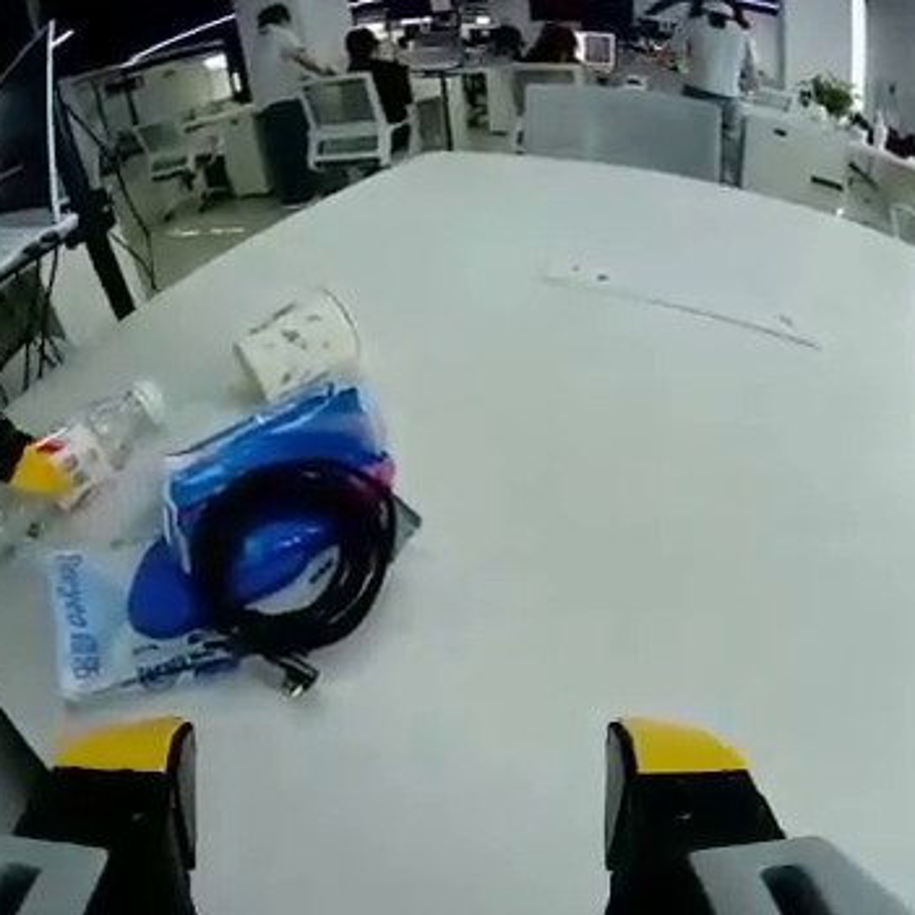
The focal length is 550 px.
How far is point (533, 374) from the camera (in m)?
0.399
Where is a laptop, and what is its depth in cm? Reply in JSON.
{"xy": [32, 222], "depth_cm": 52.0}
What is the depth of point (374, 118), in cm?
242.9
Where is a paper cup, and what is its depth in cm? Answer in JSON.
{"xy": [303, 342], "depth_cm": 38.6}
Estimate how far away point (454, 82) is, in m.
3.196
